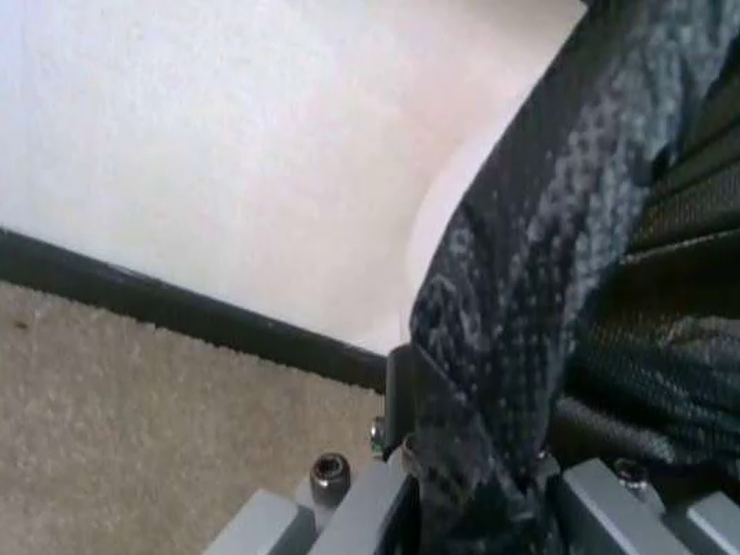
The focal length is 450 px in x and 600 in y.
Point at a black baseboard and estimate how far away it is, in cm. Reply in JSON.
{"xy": [4, 255], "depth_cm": 38.0}
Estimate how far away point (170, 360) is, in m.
0.457
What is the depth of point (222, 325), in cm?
47.4
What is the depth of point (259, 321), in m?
0.481
